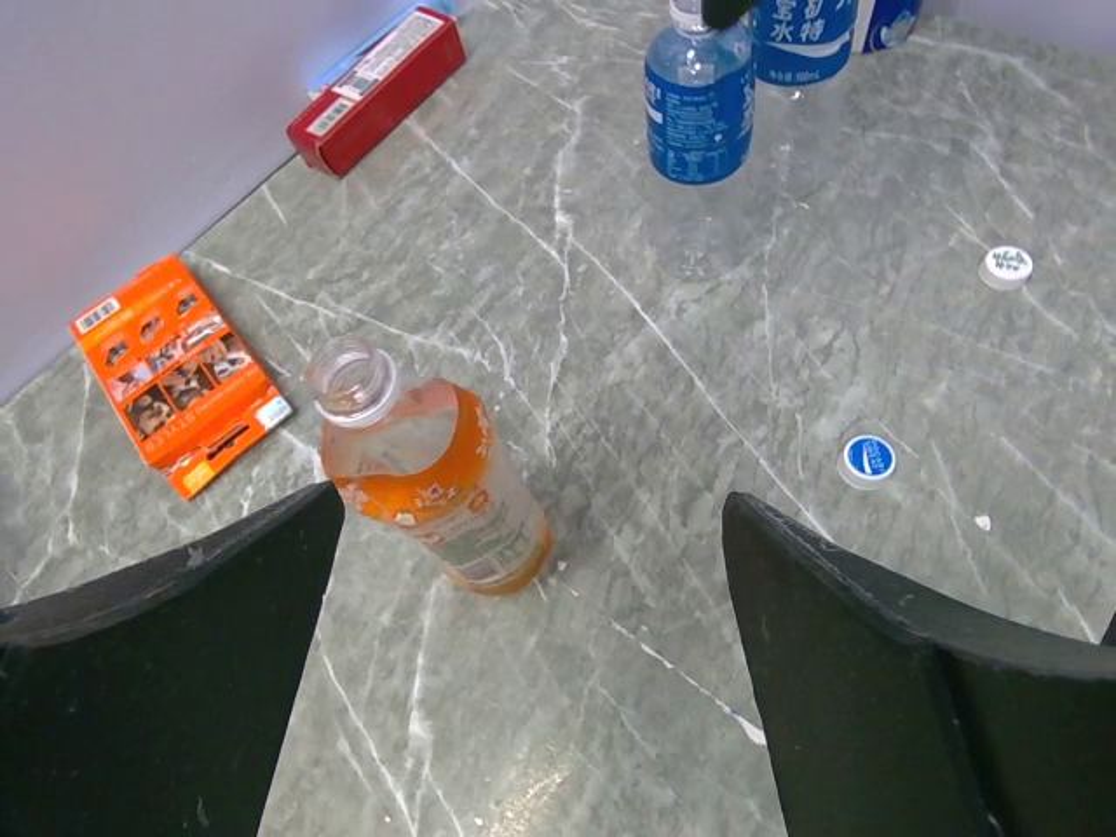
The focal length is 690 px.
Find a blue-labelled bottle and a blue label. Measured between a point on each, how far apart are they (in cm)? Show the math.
Blue-labelled bottle: at (804, 35), depth ≈ 41.1 cm
Blue label: at (700, 126), depth ≈ 37.6 cm
Difference across the image ≈ 10.1 cm
Depth difference = 41.1 - 37.6 = 3.5 cm
Distance = √(difference across the image² + depth difference²) = √(10.1² + 3.5²) = 10.7 cm
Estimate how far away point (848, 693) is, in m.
0.091
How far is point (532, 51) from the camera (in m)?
0.658
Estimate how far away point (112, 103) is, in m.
0.517
